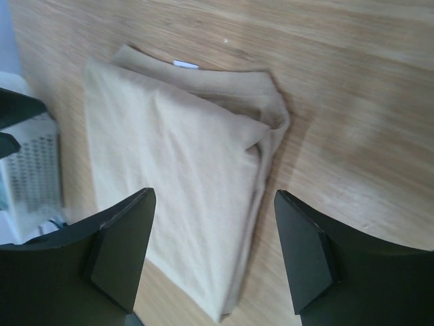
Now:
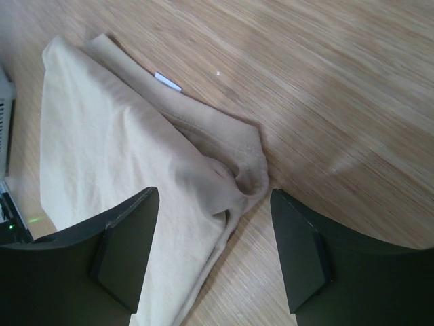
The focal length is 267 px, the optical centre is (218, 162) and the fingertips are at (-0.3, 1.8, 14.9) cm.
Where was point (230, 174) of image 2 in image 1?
[254, 119]
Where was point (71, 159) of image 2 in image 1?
[118, 159]
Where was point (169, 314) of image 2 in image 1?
[228, 267]
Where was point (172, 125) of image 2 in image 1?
[197, 96]
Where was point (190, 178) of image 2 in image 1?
[222, 131]
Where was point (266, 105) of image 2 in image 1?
[273, 52]
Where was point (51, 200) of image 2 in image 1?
[107, 201]
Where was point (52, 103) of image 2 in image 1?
[94, 115]
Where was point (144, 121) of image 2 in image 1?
[173, 97]
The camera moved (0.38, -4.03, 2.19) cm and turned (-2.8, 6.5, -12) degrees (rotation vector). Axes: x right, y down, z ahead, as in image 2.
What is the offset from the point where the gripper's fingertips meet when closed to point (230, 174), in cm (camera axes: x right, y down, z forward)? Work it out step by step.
Match in image 1: (254, 119)
Lens distortion: small
Without the rotation = (254, 119) rotated by (2.8, -6.5, 12) degrees = (233, 111)
Disparity in y = 111 − 174 = -63 px
Pixels from centre = 111 − 162 = -51 px
Depth = (focal length × move down − pixels from centre × move ahead) / disparity = (267 × (-4.03) − (-51) × 2.19) / (-63) = (-1076.01 − (-111.69)) / (-63) = -964.32 / (-63) = 15.3 cm
Right of the camera = (x − centre x) × depth / focal length = (230 − 218) × 15.3 / 267 = 0.7 cm
Down from the camera = (y − centre y) × depth / focal length = (174 − 162) × 15.3 / 267 = 0.7 cm
From the fingertips = (right, down, depth) − fingertips = (0.7, 0.7, 15.3) − (-0.3, 1.8, 14.9) = (1.0, -1.1, 0.4) cm
Would closing now pinch that exact spot? maybe
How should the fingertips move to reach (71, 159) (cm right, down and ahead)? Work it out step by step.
Match in image 1: (118, 159)
Lens distortion: small
Without the rotation = (118, 159) rotated by (2.8, -6.5, 12) degrees = (86, 120)
Disparity in y = 120 − 159 = -39 px
Pixels from centre = 120 − 162 = -42 px
Depth = (focal length × move down − pixels from centre × move ahead) / disparity = (267 × (-4.03) − (-42) × 2.19) / (-39) = (-1076.01 − (-91.98)) / (-39) = -984.03 / (-39) = 25.2 cm
Right of the camera ≈ -14.0 cm
Down from the camera ≈ -0.3 cm
From the fingertips = (right, down, depth) − fingertips = (-14.0, -0.3, 25.2) − (-0.3, 1.8, 14.9) = (-13.7, -2.1, 10.3) cm
Would closing now pinch that exact spot? no
